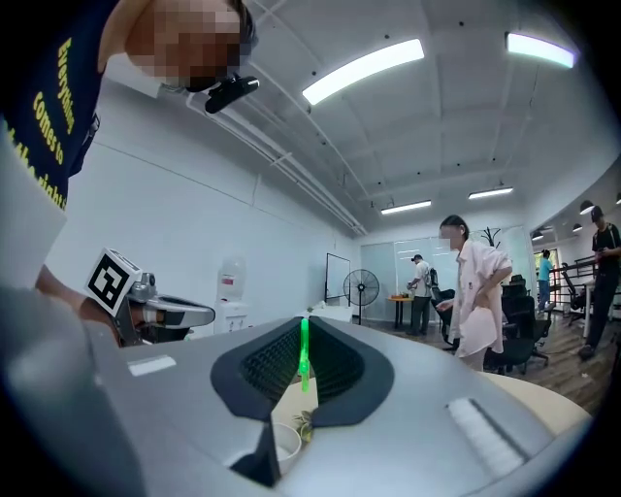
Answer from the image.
Operator: What depth would a depth sensor at the camera report for the spot at pixel column 409, row 163 (feet)?
Robot: 9.0 ft.
Operator: The spot at pixel column 375, row 235 and the spot at pixel column 222, row 226: which one is nearer to the camera?
Robot: The spot at pixel column 222, row 226.
Operator: which of the spot at pixel column 424, row 290 and the spot at pixel column 316, row 120 does the camera see from farther away
Robot: The spot at pixel column 424, row 290.
Operator: What is the depth value of the spot at pixel column 303, row 120 (feet)?
Robot: 6.9 ft.
Operator: What is the distance between the camera and the spot at pixel column 373, row 199 (feet)?
Robot: 13.4 ft.
Operator: In three-dimensional space, how far apart are the spot at pixel column 373, row 199 and the spot at pixel column 316, row 120 (feet)?
Robot: 9.1 ft.
